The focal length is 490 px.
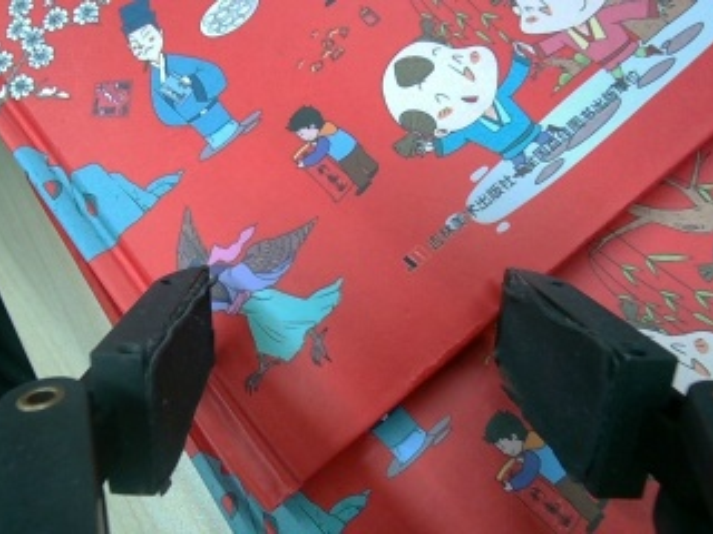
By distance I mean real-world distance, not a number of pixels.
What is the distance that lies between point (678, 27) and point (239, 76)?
0.126 meters

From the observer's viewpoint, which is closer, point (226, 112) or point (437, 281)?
point (437, 281)

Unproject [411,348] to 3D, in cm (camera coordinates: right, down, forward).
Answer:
(1.2, 1.8, 10.6)

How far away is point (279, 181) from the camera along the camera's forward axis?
12.9 cm

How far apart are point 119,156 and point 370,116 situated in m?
0.081

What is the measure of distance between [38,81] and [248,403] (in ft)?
0.453

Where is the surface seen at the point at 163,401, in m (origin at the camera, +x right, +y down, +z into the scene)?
(-0.030, 0.021, 0.072)

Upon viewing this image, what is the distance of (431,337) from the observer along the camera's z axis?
10.6cm

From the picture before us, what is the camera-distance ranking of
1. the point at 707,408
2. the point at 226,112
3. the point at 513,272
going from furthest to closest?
the point at 226,112 > the point at 513,272 > the point at 707,408

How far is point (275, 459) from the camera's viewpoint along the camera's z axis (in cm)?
9.9

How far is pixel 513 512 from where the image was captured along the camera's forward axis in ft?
0.358

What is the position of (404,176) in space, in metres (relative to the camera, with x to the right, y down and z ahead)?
(0.012, -0.023, 0.125)

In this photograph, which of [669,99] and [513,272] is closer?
[513,272]

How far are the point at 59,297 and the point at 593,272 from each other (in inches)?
6.98

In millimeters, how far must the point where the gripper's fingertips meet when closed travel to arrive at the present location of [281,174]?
42

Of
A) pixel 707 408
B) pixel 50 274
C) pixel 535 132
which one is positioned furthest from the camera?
pixel 50 274

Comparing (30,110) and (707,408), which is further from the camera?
(30,110)

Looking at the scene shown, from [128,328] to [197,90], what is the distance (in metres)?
0.107

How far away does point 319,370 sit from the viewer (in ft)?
0.356

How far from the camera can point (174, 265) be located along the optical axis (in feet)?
0.401

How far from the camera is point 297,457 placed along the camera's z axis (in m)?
0.099

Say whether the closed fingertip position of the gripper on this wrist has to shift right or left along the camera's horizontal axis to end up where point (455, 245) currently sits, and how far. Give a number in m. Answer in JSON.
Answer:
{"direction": "right", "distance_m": 0.024}

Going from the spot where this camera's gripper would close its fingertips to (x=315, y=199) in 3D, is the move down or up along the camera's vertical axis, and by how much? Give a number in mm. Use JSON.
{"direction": "up", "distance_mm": 26}

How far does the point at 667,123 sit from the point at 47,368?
205mm

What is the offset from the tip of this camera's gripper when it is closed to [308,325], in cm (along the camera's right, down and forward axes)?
(-0.9, 0.6, 0.1)

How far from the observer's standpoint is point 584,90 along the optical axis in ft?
0.459

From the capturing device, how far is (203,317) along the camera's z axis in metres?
0.093
